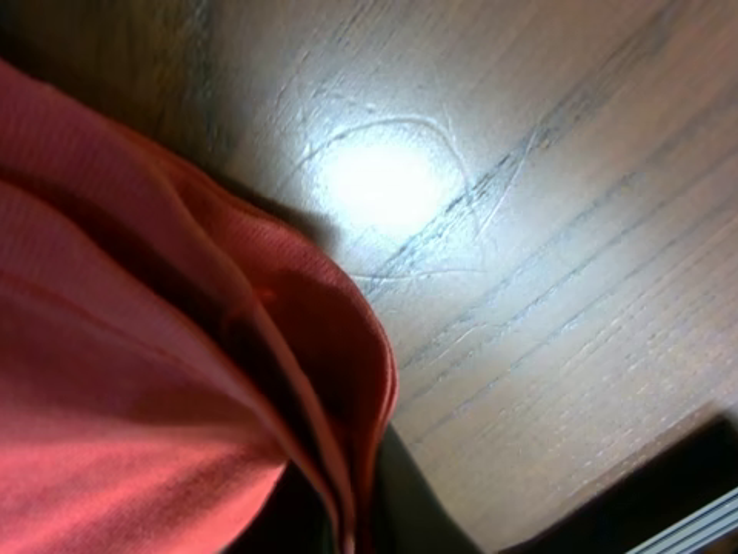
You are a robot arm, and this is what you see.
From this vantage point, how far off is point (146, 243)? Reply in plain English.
Looking through the camera, point (146, 243) is about 6.7 cm away.

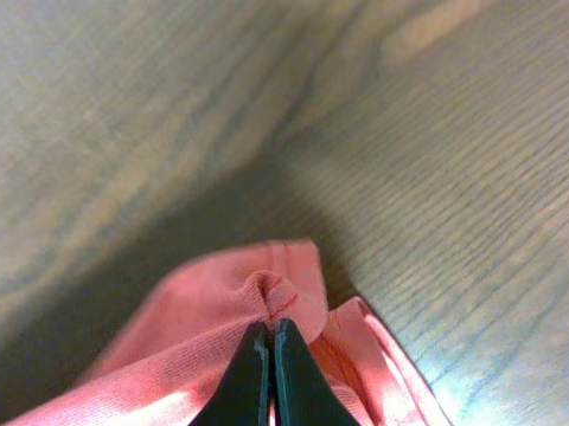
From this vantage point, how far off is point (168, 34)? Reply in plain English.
Looking through the camera, point (168, 34) is about 22.9 cm away.

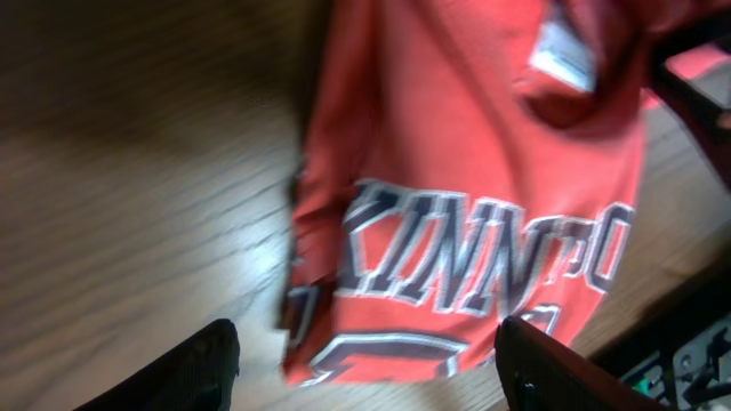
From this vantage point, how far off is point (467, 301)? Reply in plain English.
Looking through the camera, point (467, 301) is about 14.7 cm away.

